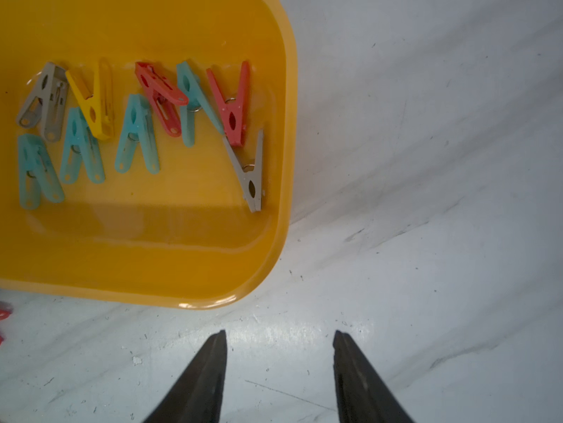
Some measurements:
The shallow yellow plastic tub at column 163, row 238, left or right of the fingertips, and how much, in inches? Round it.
4 in left, roughly.
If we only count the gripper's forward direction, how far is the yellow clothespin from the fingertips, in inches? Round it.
5 in.
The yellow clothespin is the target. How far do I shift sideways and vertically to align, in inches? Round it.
The move is 5 in left and 3 in up.
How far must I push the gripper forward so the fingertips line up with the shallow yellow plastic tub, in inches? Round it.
About 4 in along the axis.
